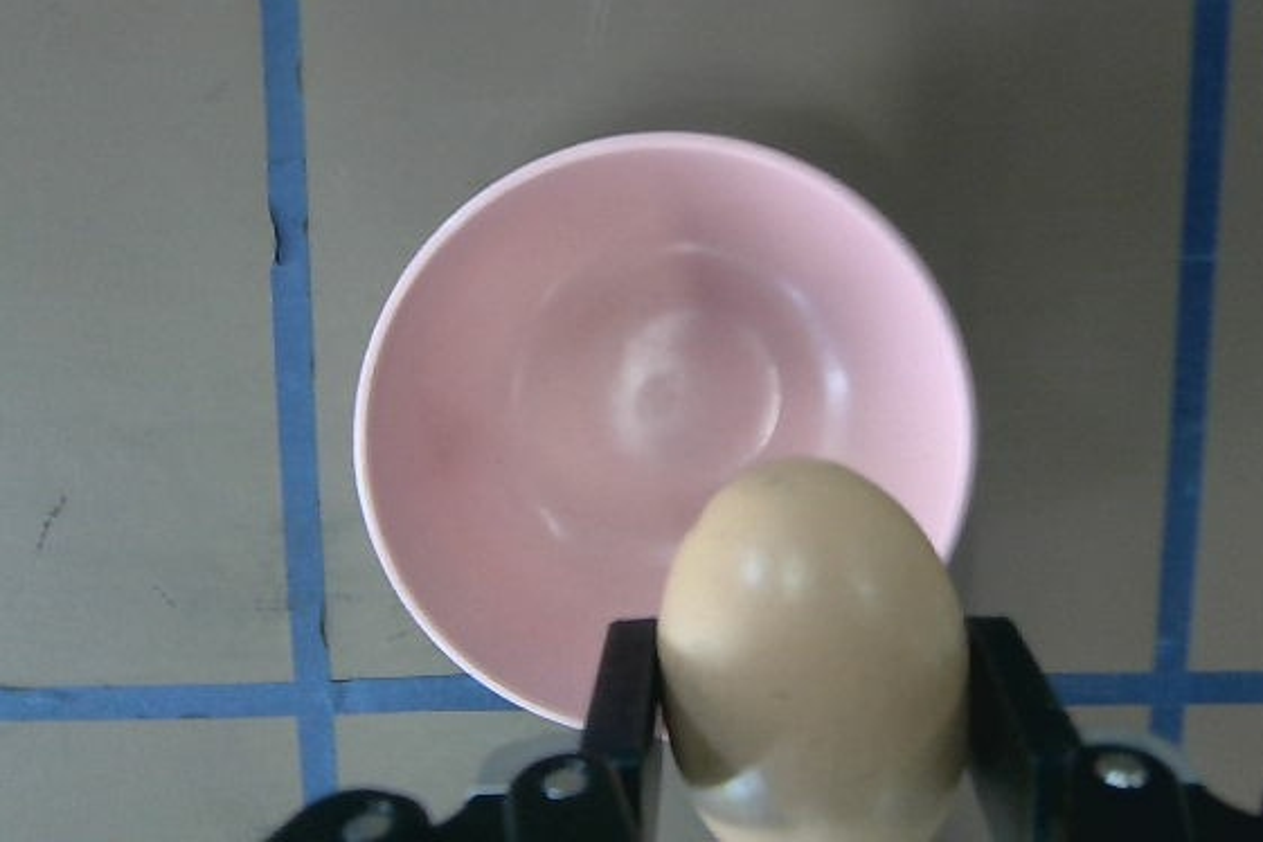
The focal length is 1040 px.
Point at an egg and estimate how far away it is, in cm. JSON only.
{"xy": [807, 626], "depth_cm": 14.0}
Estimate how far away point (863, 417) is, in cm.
25.7
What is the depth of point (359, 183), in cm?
27.2
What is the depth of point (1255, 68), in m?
0.272
